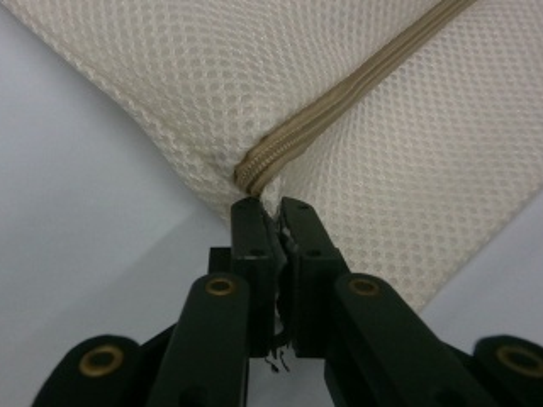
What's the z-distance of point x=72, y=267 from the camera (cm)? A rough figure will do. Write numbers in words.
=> thirteen centimetres
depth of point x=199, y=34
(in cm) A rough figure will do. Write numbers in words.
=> twelve centimetres
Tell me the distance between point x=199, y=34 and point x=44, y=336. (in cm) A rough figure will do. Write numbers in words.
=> twelve centimetres
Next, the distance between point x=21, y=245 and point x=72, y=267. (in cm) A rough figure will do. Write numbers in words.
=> two centimetres
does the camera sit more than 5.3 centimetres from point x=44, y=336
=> yep
